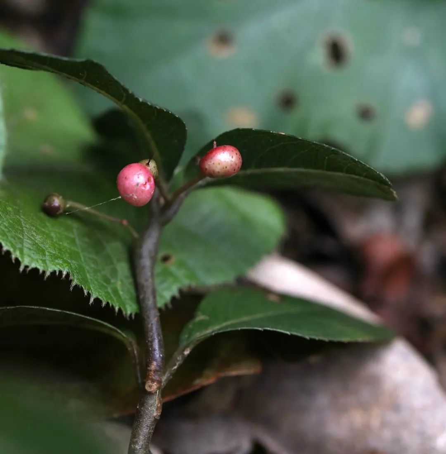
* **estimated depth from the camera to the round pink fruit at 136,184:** 0.115 m
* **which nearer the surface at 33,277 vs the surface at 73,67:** the surface at 73,67
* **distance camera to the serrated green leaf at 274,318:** 0.138 m
